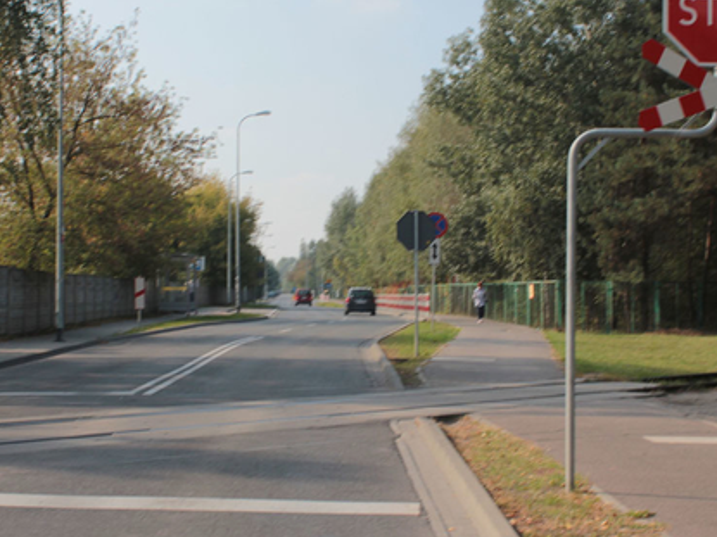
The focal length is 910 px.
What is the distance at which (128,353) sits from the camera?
20.9 m

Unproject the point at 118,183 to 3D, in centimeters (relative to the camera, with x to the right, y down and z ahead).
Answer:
(-869, -306, 3298)

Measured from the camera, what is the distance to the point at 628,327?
1199 inches

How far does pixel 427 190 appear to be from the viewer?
5463cm

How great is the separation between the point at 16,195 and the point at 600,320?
20128mm

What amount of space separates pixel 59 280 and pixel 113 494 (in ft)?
60.6

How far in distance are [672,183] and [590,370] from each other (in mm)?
13171

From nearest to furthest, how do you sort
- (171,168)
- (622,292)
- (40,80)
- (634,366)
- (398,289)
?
(634,366) → (40,80) → (622,292) → (171,168) → (398,289)

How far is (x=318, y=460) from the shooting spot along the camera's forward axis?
8158 millimetres

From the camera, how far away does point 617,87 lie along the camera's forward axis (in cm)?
3182

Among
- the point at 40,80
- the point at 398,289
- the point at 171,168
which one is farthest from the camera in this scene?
the point at 398,289

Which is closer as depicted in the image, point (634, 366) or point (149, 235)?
point (634, 366)

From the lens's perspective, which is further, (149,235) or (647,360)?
(149,235)

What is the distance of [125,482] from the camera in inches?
281

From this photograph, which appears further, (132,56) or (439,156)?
(439,156)

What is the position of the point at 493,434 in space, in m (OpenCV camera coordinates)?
(1.36, 1.67, 9.20)

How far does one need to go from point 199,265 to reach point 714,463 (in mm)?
40336

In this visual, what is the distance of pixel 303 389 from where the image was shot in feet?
45.6

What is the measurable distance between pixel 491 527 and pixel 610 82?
2936 centimetres

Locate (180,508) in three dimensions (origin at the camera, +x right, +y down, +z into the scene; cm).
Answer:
(-122, 165, 628)

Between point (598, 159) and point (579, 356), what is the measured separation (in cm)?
1296

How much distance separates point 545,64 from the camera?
34.2 m

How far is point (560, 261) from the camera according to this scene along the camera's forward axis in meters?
35.0
